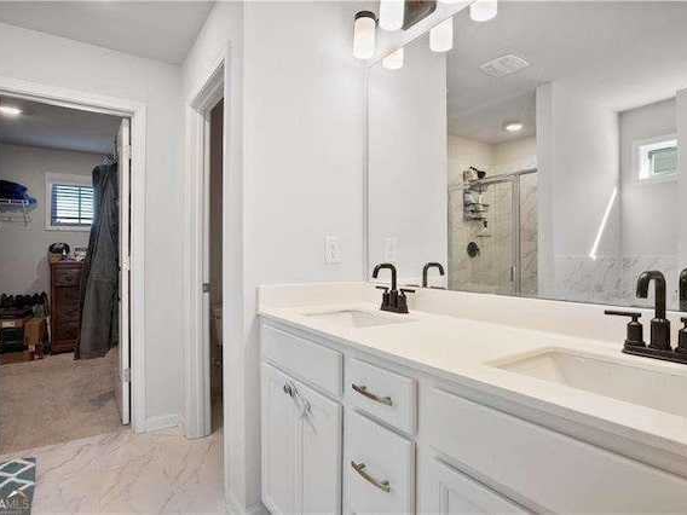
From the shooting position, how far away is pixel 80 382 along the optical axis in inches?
130

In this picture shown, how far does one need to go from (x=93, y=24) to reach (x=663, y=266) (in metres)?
2.77

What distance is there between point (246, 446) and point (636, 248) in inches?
60.2

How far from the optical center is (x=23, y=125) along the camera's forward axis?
376cm

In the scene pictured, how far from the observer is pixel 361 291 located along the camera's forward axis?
1.88 meters

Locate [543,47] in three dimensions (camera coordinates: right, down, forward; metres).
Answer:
(0.68, -0.71, 1.30)

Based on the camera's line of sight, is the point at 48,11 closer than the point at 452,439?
No

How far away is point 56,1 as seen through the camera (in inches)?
75.0

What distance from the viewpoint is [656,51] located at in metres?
1.03

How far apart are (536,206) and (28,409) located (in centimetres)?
346

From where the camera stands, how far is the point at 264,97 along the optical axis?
1618 millimetres

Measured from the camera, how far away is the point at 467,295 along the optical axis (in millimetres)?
1483

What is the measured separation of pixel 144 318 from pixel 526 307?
2.20m

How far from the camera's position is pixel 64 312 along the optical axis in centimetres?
431

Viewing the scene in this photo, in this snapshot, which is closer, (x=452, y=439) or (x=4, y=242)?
(x=452, y=439)

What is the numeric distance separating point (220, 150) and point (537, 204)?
8.71ft

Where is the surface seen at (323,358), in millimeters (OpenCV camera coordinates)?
(-62, 311, 1188)

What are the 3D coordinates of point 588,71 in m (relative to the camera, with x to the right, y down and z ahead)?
(0.73, -0.56, 1.16)

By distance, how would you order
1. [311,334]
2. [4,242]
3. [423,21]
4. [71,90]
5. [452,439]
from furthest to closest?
1. [4,242]
2. [71,90]
3. [423,21]
4. [311,334]
5. [452,439]

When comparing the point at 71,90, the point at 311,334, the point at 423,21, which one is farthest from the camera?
the point at 71,90

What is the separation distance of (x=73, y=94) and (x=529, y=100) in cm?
245

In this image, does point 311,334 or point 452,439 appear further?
point 311,334

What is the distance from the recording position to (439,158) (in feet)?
5.47
